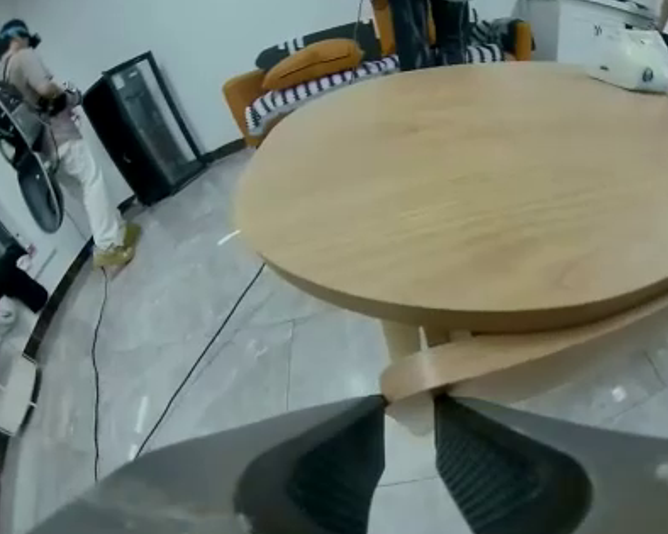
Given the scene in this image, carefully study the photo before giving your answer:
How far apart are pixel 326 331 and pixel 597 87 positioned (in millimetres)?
694

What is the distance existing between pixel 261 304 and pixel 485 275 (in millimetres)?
750

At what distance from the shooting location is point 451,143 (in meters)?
0.150

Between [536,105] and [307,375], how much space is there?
61.9 centimetres

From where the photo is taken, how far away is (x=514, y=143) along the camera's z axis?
0.425 feet

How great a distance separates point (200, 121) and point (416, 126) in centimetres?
232.1

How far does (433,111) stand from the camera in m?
0.202

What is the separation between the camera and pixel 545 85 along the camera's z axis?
0.659 ft

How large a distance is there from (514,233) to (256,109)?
1549mm

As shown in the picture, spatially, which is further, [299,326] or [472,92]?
[299,326]

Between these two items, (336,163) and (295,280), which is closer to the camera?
(295,280)

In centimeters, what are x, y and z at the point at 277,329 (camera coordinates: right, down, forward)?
(-15.4, 16.6, 68.8)

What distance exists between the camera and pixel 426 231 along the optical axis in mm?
105

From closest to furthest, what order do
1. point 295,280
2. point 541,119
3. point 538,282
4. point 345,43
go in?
1. point 538,282
2. point 295,280
3. point 541,119
4. point 345,43

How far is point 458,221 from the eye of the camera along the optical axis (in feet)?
0.334

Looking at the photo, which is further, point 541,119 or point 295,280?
point 541,119

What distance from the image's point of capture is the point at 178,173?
6.356 feet

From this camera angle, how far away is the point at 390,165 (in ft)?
0.497

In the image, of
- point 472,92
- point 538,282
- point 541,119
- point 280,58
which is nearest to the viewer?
point 538,282

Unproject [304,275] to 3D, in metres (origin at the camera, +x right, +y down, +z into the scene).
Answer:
(-0.013, 0.004, 0.111)

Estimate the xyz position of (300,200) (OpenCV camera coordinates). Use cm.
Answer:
(-2.0, -3.9, 15.4)

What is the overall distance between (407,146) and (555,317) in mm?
143

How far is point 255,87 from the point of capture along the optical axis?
134.2 cm
